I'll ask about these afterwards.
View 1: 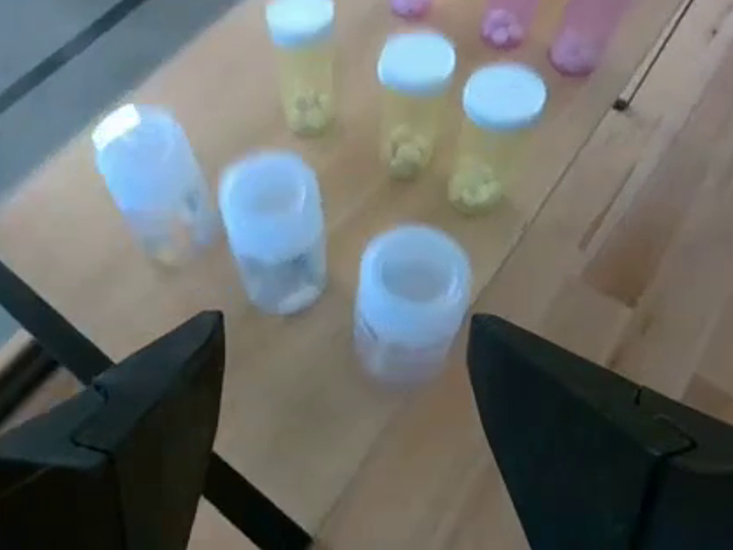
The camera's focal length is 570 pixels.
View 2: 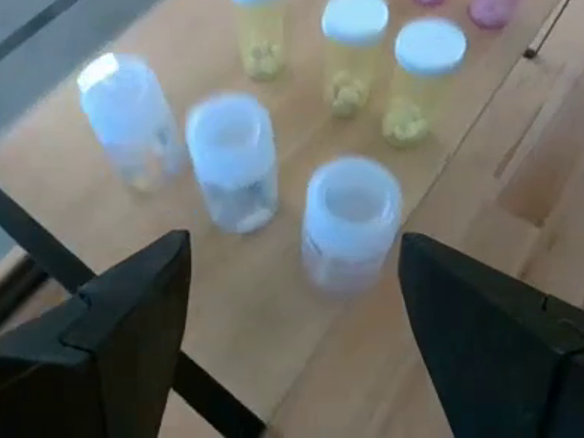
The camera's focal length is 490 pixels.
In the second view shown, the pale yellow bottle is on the right.
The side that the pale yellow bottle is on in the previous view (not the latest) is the right.
